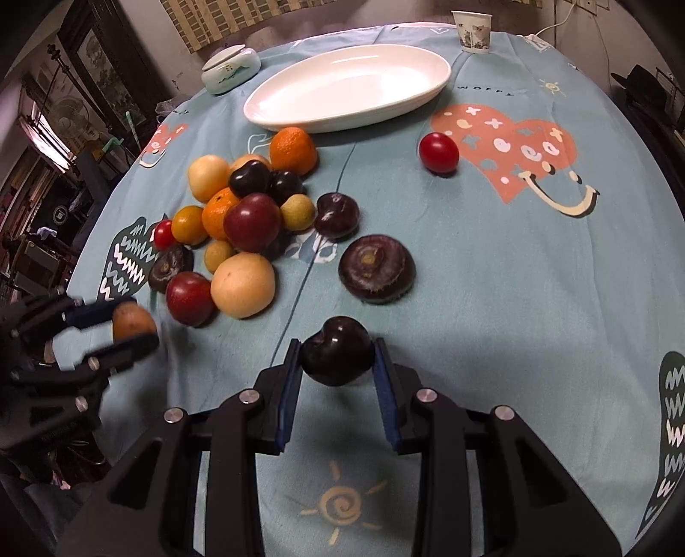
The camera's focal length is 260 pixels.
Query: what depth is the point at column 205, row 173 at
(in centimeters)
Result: 18.2 centimeters
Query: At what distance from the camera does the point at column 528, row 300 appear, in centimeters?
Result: 12.7 centimeters
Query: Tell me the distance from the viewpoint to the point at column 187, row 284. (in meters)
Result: 0.159 meters
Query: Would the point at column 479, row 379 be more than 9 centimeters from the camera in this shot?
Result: yep
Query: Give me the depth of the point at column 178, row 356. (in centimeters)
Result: 17.0 centimeters
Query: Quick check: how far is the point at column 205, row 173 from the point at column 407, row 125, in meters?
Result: 0.185 meters
